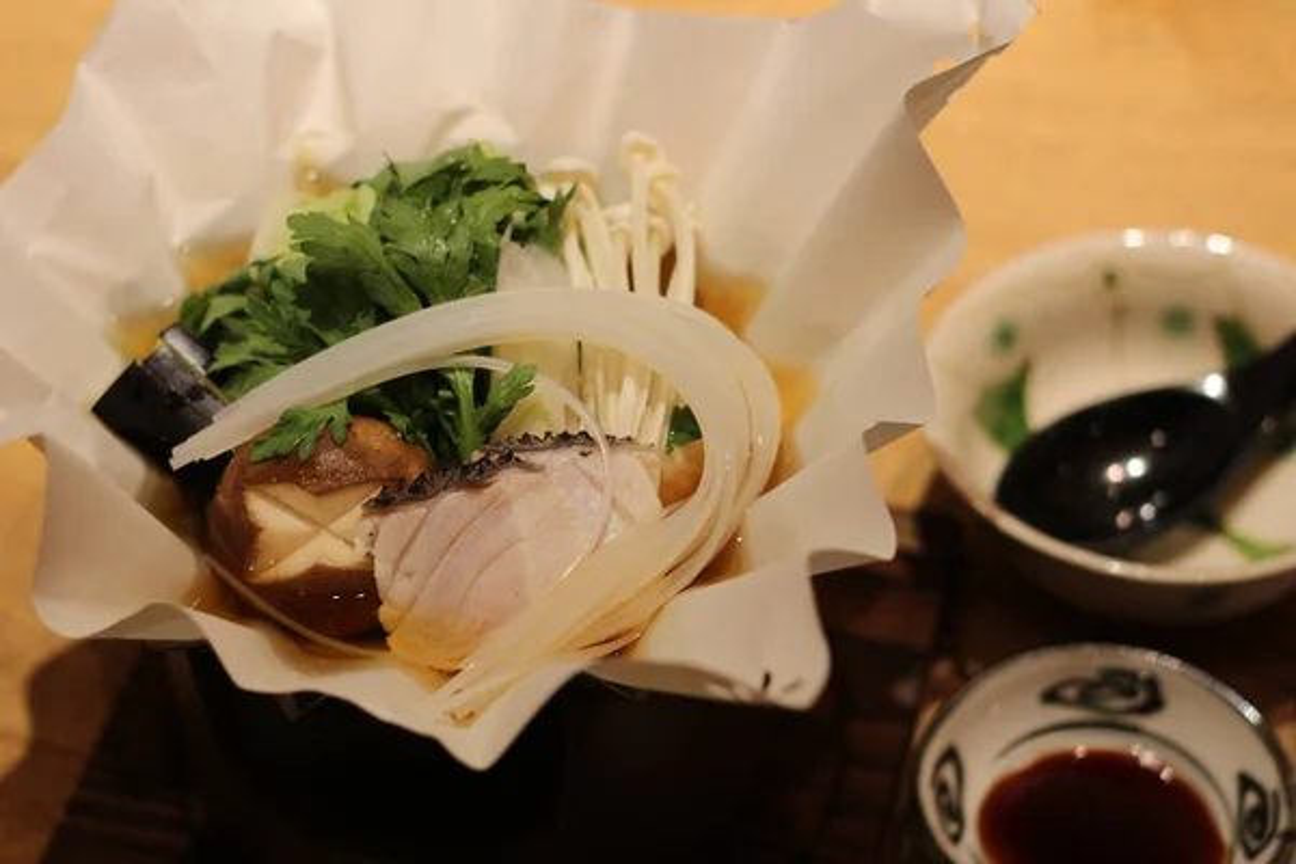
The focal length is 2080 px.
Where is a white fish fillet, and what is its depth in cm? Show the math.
Location: (495, 545)
Edges: (379, 612), (649, 456)
Size in pixels = sqrt((649 - 379)^2 + (612 - 456)^2) = 312 px
Real size ≈ 6.4 cm
Depth = focal length * real size / size in pixels = 2080 * 6.4 / 312 = 42.7 cm
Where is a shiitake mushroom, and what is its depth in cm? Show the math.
Location: (309, 525)
Edges: (264, 599), (374, 420)
Size in pixels = sqrt((374 - 264)^2 + (599 - 420)^2) = 210 px
Real size ≈ 4.4 cm
Depth = focal length * real size / size in pixels = 2080 * 4.4 / 210 = 43.6 cm
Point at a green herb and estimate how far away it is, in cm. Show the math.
Location: (376, 288)
Edges: (225, 392), (567, 197)
Size in pixels = sqrt((567 - 225)^2 + (392 - 197)^2) = 394 px
Real size ≈ 8.8 cm
Depth = focal length * real size / size in pixels = 2080 * 8.8 / 394 = 46.5 cm
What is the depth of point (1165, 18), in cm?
67.2
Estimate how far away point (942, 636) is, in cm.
50.8
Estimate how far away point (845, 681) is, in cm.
49.4
